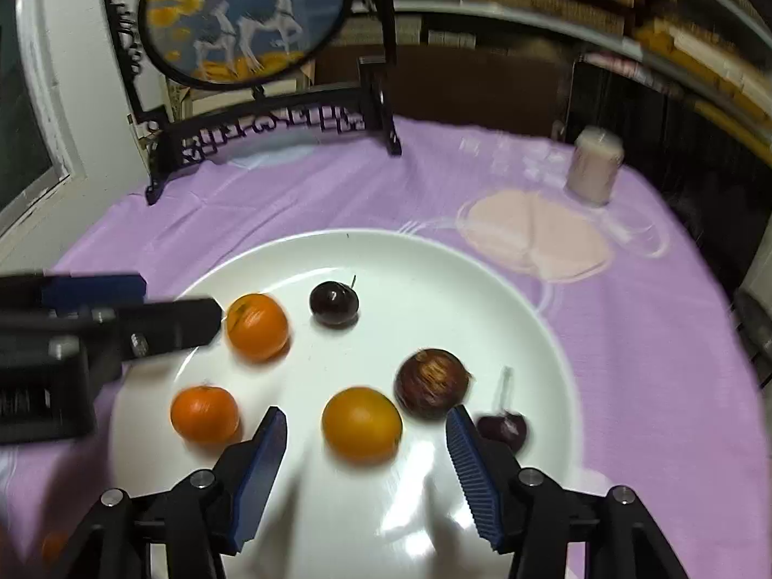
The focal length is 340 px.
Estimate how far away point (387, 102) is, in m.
0.403
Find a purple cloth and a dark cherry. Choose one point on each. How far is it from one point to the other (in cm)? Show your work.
Purple cloth: at (650, 295), depth: about 22.8 cm
Dark cherry: at (332, 300), depth: about 20.3 cm
Difference across the image: about 28.2 cm
Depth difference = 22.8 - 20.3 = 2.5 cm
Distance = sqrt(difference across the image^2 + depth difference^2) = sqrt(28.2^2 + 2.5^2) = 28.3 cm
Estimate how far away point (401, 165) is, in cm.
40.0
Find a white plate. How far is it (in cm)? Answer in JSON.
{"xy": [359, 563], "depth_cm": 13.0}
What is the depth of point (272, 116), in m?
0.418
